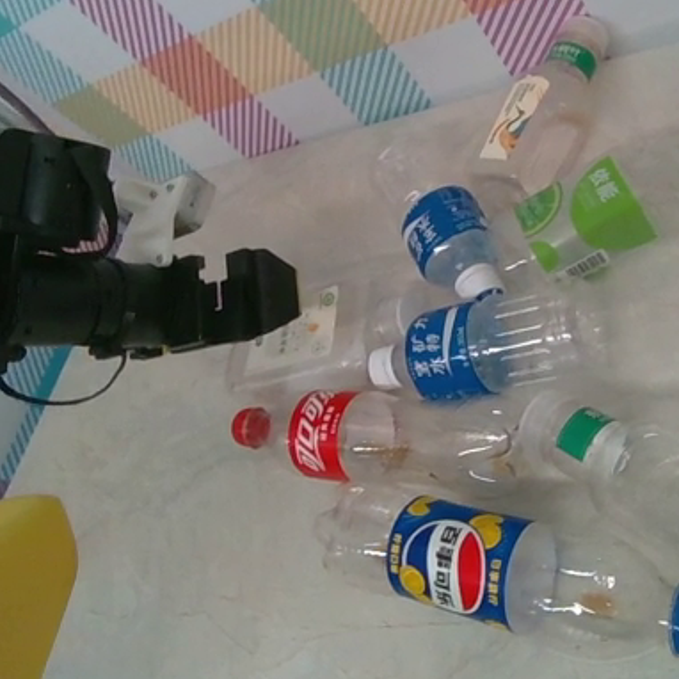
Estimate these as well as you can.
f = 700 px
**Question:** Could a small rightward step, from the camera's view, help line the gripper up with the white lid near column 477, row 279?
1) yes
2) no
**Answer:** 1) yes

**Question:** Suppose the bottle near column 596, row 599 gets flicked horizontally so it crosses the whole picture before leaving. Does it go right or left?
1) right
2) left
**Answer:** 2) left

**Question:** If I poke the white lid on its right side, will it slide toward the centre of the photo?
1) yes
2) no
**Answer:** 1) yes

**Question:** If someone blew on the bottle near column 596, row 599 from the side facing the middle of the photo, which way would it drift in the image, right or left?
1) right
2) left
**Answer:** 1) right

